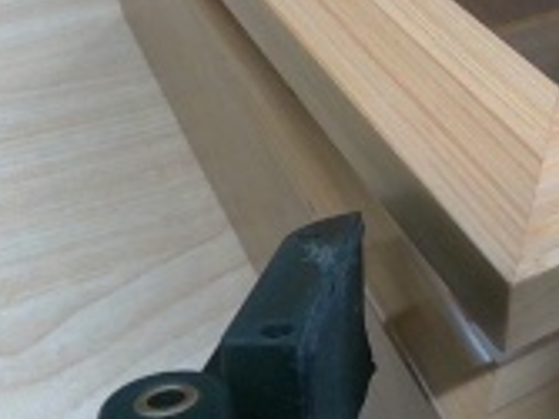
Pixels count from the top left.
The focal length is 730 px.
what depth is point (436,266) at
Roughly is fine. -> Depth: 0.08 m.
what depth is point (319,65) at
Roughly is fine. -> Depth: 0.10 m.
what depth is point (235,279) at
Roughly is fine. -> Depth: 0.21 m.
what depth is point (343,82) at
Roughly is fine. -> Depth: 0.09 m.
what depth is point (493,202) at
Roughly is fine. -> Depth: 0.07 m.
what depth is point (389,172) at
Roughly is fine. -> Depth: 0.09 m.
